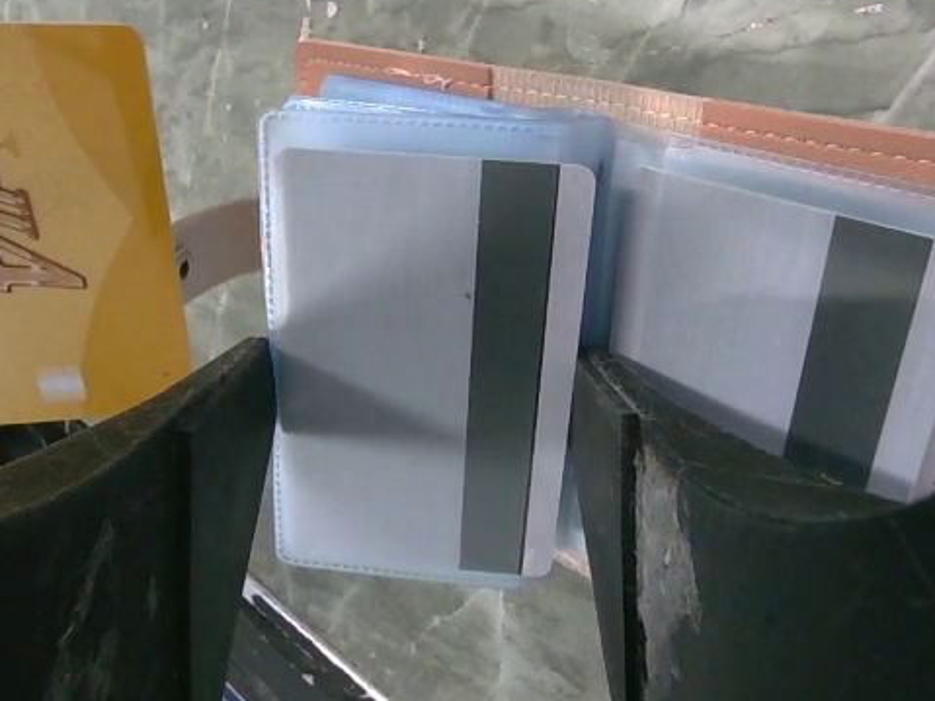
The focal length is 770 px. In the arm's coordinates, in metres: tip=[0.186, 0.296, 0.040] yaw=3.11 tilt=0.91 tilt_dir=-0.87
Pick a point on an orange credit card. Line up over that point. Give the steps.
Orange credit card: pixel (28, 291)
Where the gripper would land: (436, 348)
Offset right in the image: about -0.051 m
Offset up in the image: about 0.013 m
Image right, in the arm's axes = (cos(yaw), sin(yaw)) = (cos(3.11), sin(3.11)) = (-1.000, 0.032)
Image up, in the arm's axes = (-sin(yaw), cos(yaw)) = (-0.032, -1.000)
Move = offset right * image right + offset up * image up = -0.051 * (-1.000, 0.032) + 0.013 * (-0.032, -1.000) = (0.051, -0.015) m
New position = tip + move = (0.186, 0.296) + (0.051, -0.015) = (0.237, 0.281) m
Length of the move = sqrt(0.051^2 + (-0.015)^2) = 0.053 m
Lined up to begin with (within 0.02 m)? 0.053 >= 0.02, so no
